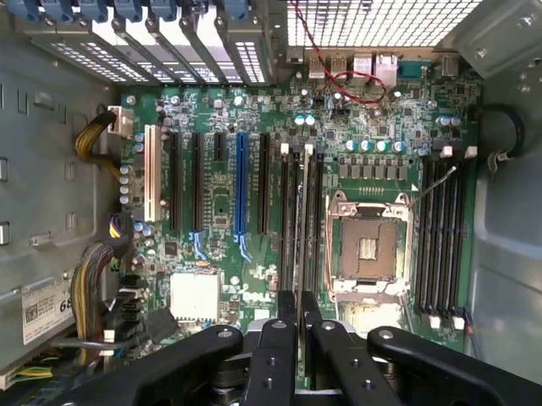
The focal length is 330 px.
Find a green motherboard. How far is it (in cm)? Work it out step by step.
Position in the image: (258, 165)
Edges: (123, 199), (473, 206)
Size in the image = sqrt((473 - 123)^2 + (206 - 199)^2) = 350 px
True size ≈ 31.4 cm
Depth = focal length * true size / size in the image = 330 * 31.4 / 350 = 29.6 cm
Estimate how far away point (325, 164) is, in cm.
29.9
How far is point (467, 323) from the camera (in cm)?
28.9
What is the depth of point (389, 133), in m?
0.294
